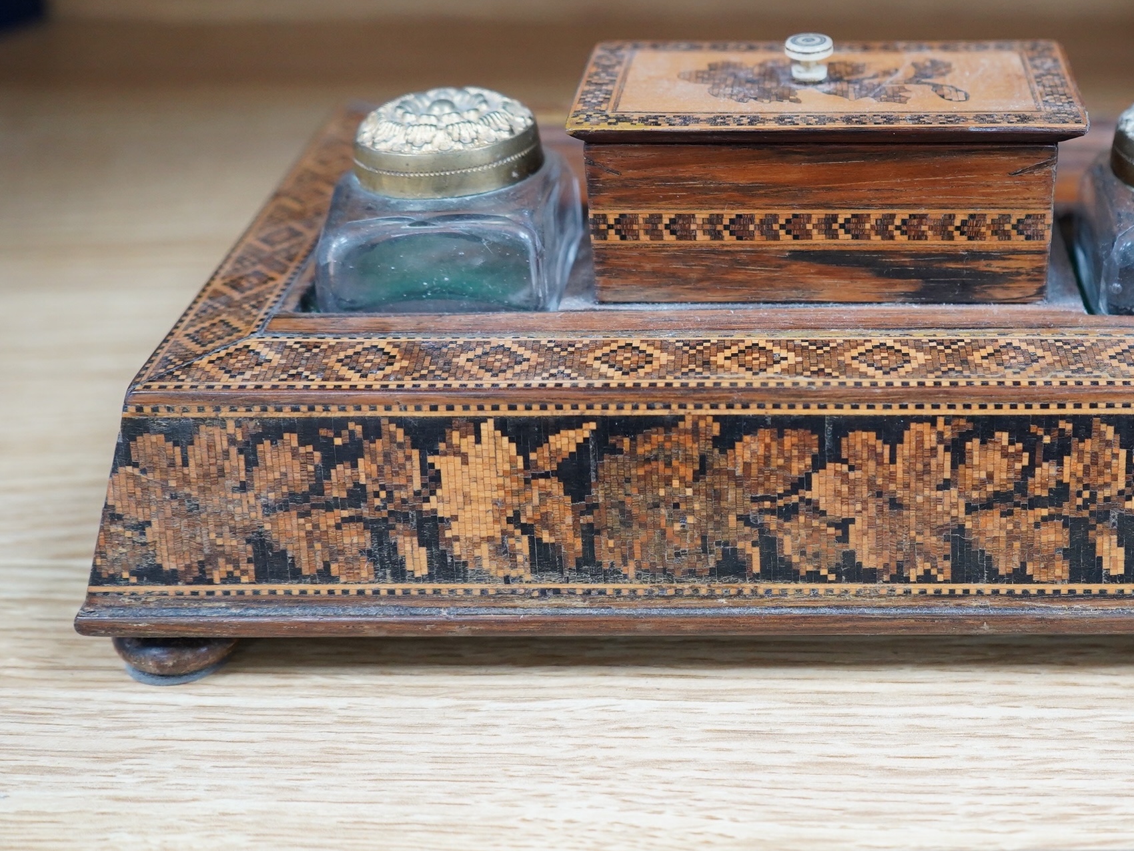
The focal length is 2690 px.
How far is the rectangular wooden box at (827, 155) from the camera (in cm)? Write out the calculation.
Edges: (565, 126), (1089, 126)
Physical span ≈ 10.7 cm
Span in the image = 1089 - 565 = 524 px
Depth = focal length · physical span / span in the image = 2690 · 10.7 / 524 = 54.9 cm
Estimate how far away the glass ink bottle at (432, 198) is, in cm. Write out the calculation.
Edges: (321, 233), (584, 232)
Physical span ≈ 5.4 cm
Span in the image = √((584 - 321)² + (233 - 232)²) = 263 px
Depth = focal length · physical span / span in the image = 2690 · 5.4 / 263 = 55.2 cm
